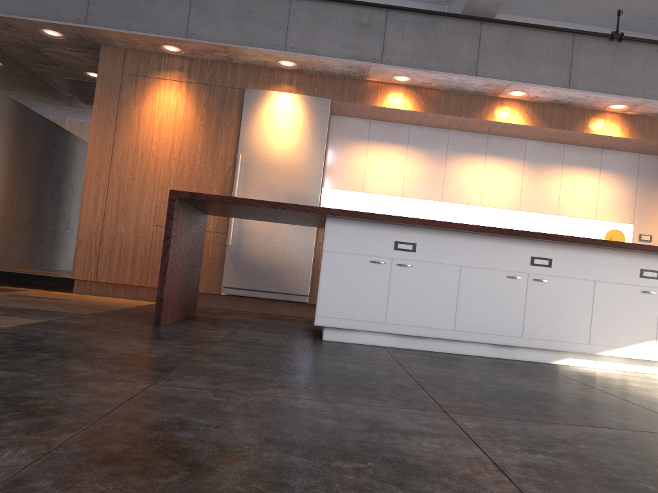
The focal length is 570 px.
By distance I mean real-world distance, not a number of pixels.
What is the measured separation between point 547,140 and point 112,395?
6.34m

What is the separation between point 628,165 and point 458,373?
16.9 feet

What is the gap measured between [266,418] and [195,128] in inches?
199

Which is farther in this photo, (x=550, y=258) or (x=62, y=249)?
(x=62, y=249)

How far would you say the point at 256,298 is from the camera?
622 centimetres

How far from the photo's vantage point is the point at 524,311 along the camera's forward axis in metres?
4.25

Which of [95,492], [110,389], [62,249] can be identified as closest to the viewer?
[95,492]

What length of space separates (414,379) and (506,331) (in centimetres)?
161

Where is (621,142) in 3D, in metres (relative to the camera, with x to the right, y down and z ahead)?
(3.19, -1.38, 6.76)

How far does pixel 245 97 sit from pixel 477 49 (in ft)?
8.30

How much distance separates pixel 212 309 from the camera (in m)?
6.07

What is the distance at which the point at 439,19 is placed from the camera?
19.5 ft

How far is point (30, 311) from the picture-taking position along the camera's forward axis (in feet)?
13.3

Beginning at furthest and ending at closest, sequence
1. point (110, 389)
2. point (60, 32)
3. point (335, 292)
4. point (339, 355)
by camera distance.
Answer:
point (60, 32) → point (335, 292) → point (339, 355) → point (110, 389)

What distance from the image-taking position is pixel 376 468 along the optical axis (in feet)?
4.64

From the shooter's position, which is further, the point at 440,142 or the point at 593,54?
the point at 440,142

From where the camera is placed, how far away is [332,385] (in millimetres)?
2459

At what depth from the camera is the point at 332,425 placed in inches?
70.5

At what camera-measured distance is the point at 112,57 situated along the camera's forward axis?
6.20 m

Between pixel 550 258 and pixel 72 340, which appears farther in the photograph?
pixel 550 258

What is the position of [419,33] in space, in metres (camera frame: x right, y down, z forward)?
(0.69, -2.36, 5.93)

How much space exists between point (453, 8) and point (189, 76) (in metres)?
3.11

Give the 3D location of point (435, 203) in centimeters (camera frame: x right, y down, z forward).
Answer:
(104, -70, 718)
